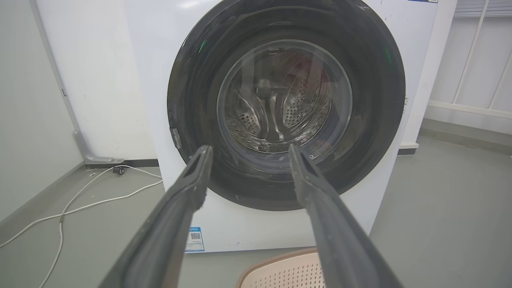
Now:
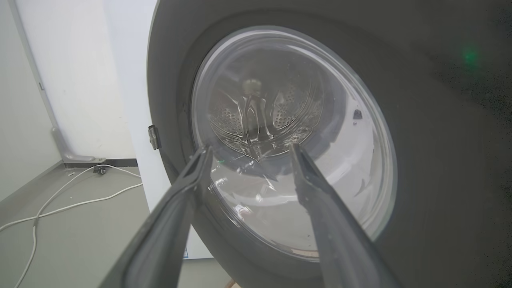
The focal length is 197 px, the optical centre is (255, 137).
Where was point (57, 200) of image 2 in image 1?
[80, 199]
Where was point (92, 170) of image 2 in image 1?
[112, 170]
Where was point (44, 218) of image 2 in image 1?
[69, 215]
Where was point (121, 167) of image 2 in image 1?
[138, 167]
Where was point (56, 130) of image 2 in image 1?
[78, 133]
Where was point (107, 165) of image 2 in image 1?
[126, 165]
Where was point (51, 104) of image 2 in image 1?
[72, 109]
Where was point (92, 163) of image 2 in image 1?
[111, 164]
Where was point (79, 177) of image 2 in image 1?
[99, 177]
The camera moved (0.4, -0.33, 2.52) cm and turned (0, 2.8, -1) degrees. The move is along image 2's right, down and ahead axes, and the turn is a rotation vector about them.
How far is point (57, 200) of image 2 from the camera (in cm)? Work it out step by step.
In image 1: (80, 199)
Lens distortion: too large to triangulate
Depth ≈ 83.3 cm
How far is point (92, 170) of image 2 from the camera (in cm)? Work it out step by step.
In image 1: (112, 170)
Lens distortion: small
Without the rotation = (112, 170) rotated by (0, -2.8, 1) degrees = (96, 169)
Shift in x = 96 - 92 = 4 px, too small to triangulate
Depth ≈ 103.1 cm
